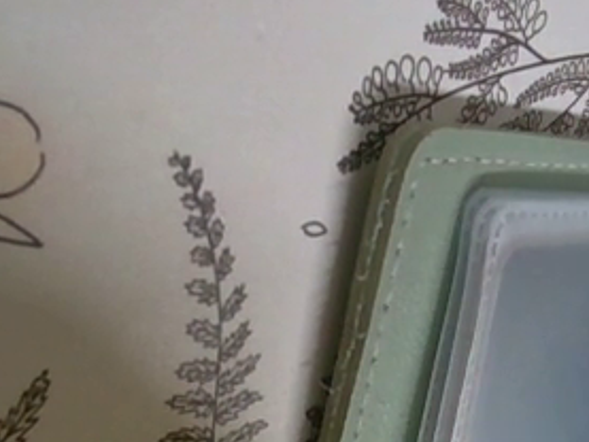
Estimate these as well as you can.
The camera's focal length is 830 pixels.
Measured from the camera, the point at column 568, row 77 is 10.5 cm away.
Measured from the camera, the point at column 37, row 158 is 6.2 cm away.
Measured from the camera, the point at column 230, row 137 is 7.4 cm away.
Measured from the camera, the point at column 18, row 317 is 6.4 cm away.
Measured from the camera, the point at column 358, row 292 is 8.6 cm away.
